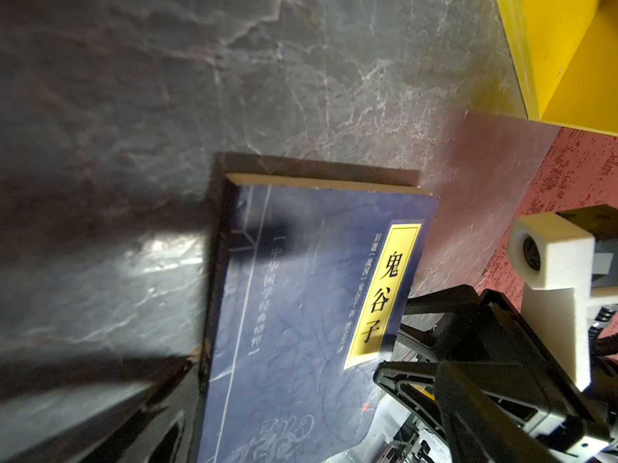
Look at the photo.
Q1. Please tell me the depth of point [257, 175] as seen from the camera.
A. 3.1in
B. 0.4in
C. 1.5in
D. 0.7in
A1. A. 3.1in

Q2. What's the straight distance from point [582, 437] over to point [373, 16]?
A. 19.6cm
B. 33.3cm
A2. A. 19.6cm

